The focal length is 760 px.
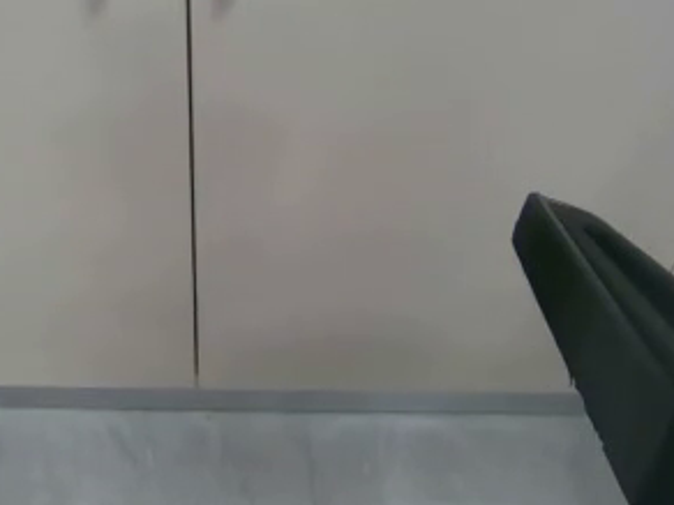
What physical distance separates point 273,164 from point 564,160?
208mm

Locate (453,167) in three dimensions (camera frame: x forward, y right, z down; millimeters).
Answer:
(575, 80, -62)

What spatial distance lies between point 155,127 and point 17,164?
108 millimetres

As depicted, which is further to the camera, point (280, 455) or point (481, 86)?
point (280, 455)

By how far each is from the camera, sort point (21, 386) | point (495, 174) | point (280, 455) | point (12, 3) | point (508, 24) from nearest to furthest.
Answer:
point (12, 3), point (508, 24), point (495, 174), point (21, 386), point (280, 455)

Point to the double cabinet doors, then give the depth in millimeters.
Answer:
[190, 109], 514 millimeters

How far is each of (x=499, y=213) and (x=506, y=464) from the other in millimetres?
340

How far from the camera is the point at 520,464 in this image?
0.84 meters

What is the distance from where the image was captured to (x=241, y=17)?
0.47 meters

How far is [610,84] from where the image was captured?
544 mm

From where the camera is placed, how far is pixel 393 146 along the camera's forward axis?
1.819 feet

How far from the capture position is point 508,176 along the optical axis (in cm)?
58.8

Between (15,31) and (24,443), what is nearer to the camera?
(15,31)

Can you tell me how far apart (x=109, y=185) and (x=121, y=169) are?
1.8 cm

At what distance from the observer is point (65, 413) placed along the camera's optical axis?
31.04 inches

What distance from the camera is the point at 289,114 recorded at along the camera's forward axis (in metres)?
0.52

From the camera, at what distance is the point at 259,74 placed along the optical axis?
19.71 inches

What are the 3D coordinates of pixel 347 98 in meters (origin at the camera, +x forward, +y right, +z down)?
(0.522, 0.004, -0.105)
